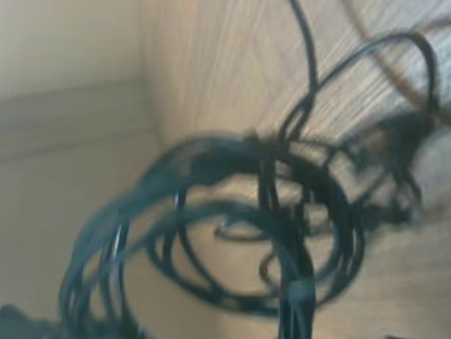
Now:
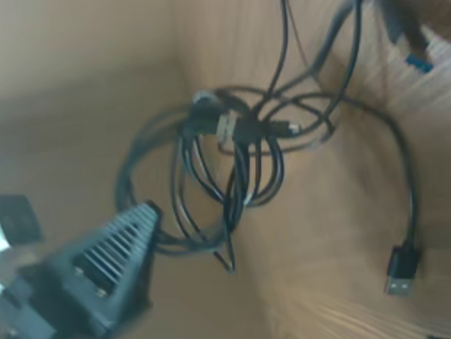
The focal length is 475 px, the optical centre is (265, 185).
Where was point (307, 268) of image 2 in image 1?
hidden
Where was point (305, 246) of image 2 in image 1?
hidden
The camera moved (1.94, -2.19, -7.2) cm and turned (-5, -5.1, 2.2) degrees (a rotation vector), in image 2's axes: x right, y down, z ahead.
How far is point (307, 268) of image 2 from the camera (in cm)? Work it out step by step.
Match in image 1: hidden, so can't triangulate
Estimated depth ≈ 49.3 cm
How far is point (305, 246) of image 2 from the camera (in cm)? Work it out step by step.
Match in image 1: hidden, so can't triangulate
Estimated depth ≈ 47.0 cm
